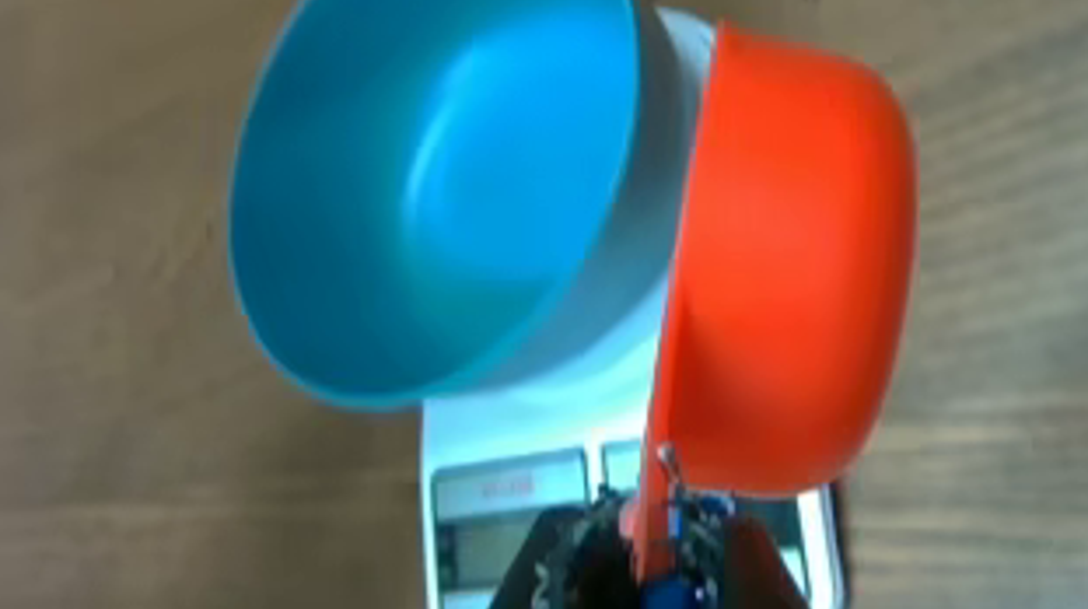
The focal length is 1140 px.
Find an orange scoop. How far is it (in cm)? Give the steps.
Position in the image: (792, 253)
Edges: (670, 300), (898, 338)
Apparent span = √((898 − 670)² + (338 − 300)²) = 231 px
Physical span ≈ 2.7 cm
Depth = focal length × physical span ÷ apparent span = 1140 × 2.7 ÷ 231 = 13.3 cm
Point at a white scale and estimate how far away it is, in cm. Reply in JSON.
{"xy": [537, 442], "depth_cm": 38.4}
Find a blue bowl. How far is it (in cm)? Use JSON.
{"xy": [460, 176], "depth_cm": 41.6}
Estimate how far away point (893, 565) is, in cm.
33.3
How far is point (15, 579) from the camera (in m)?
0.542
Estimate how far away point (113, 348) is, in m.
0.561
